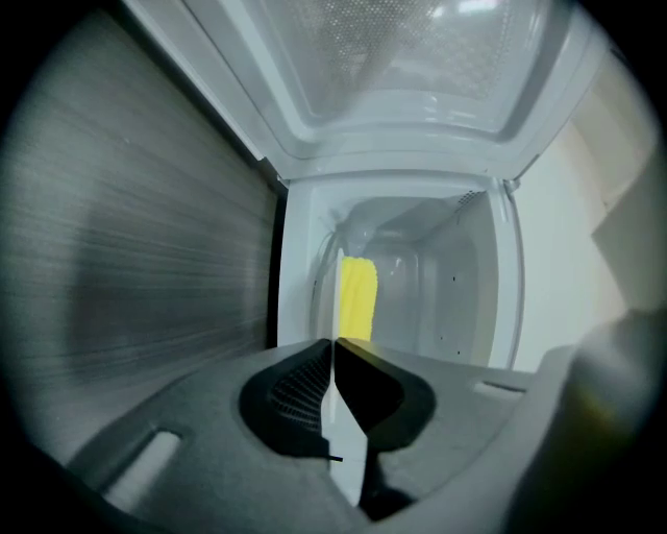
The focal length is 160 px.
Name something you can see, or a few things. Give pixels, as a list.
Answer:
- corn [356,296]

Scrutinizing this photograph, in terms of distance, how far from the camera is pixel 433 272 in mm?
287

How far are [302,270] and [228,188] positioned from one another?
0.093m

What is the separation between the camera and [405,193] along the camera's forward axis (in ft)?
0.481

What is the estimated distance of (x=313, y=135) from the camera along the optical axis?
3.78 inches

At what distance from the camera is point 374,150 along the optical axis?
0.108 metres

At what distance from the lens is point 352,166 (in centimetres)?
12.5

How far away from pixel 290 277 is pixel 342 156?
11.7cm

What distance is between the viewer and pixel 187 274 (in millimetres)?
74

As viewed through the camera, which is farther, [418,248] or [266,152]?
[418,248]

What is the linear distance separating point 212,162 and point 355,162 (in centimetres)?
11.1

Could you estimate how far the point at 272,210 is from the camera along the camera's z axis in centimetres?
15.6

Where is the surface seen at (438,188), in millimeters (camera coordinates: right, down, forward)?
(103, -76, 130)

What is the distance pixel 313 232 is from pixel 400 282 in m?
0.293

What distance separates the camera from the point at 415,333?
0.347 meters

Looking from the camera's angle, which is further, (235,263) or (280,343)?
(280,343)

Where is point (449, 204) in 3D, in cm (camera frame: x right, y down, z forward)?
(13.4, -6.9, 15.1)

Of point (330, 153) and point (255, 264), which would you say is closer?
point (330, 153)
